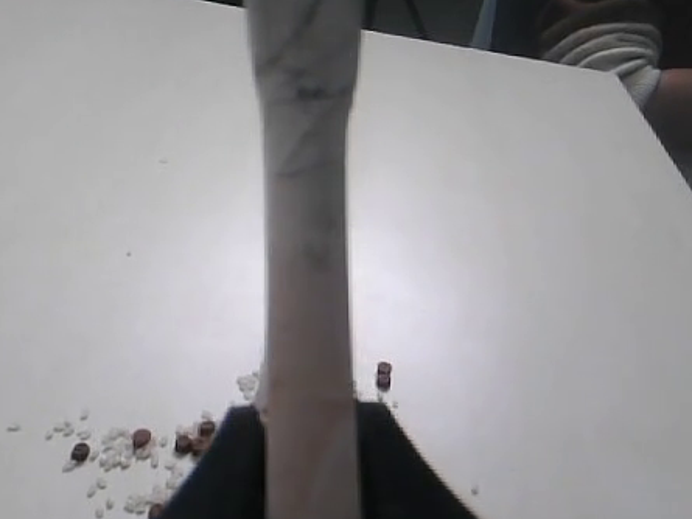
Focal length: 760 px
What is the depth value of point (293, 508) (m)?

0.085

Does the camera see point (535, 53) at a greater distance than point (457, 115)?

Yes.

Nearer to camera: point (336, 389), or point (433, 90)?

point (336, 389)

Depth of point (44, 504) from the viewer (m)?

0.292

